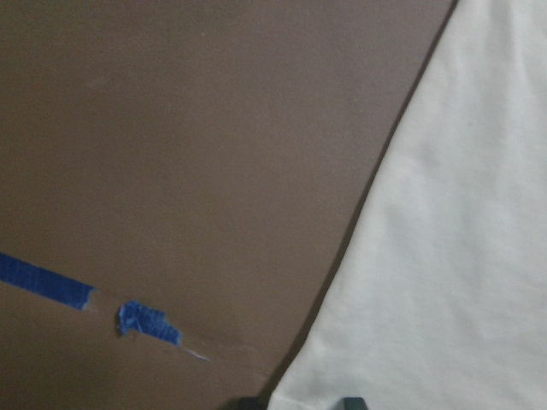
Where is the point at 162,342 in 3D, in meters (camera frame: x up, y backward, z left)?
(-0.052, -0.153, 0.043)

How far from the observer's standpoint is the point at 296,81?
151 mm

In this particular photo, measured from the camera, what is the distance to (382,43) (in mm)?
151

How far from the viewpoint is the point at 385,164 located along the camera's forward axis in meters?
0.153

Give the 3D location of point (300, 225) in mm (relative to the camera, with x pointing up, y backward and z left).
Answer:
(-7, -153, -10)

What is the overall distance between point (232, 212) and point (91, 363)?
0.262ft

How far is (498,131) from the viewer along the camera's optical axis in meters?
0.153

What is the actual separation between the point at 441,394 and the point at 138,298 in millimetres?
124

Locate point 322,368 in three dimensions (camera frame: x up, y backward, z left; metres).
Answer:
(-0.062, -0.154, -0.019)

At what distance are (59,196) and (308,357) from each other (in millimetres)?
113

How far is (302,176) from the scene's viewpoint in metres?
0.152

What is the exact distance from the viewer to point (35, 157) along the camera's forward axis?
15.0cm

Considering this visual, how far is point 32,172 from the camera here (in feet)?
0.492

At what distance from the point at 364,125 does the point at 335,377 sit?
0.323ft

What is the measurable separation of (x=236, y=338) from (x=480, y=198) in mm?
109

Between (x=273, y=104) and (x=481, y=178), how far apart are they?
8.5cm

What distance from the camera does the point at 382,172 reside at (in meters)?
0.153

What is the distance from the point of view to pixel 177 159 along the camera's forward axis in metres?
0.151
